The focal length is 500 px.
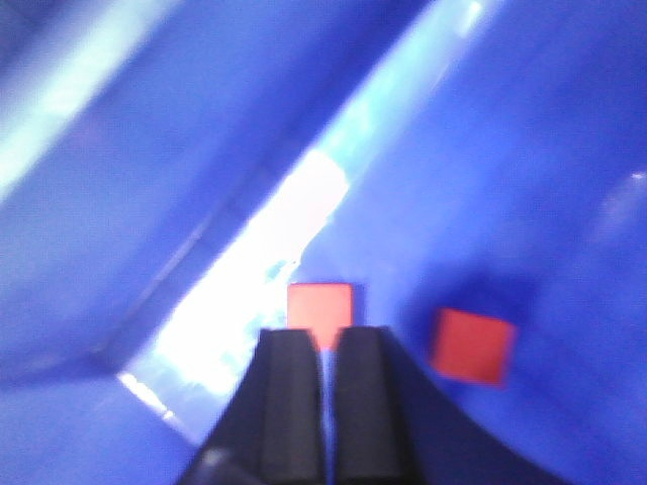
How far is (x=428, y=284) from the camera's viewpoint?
32.3 centimetres

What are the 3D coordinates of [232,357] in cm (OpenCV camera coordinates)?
(-5.7, 8.2, 31.3)

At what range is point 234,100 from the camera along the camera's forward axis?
0.769ft

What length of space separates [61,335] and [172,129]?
0.125 meters

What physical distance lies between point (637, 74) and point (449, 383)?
247 mm

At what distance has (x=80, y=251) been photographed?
21.1 centimetres

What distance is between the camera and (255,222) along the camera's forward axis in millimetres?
328

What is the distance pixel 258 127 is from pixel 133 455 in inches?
7.27

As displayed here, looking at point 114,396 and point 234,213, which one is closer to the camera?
point 114,396

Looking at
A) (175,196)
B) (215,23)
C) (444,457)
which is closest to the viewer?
(444,457)

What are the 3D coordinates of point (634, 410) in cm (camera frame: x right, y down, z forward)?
(19.2, 11.4, 31.1)

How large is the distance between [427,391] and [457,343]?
20.7 cm

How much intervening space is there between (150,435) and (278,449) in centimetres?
23.7

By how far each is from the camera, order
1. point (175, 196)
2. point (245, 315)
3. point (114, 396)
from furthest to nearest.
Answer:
point (245, 315)
point (114, 396)
point (175, 196)

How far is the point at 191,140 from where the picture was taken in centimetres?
22.7

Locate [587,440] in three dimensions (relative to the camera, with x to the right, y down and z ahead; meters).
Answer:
(0.162, 0.131, 0.308)

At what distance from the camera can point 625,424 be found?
30.9 cm

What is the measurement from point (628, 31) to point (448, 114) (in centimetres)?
14.1

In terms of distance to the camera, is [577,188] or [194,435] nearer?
[194,435]

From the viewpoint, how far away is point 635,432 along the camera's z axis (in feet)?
1.012

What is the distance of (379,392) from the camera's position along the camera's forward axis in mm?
93

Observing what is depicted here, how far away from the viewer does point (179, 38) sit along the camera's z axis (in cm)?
17.3

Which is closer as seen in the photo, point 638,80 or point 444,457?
point 444,457
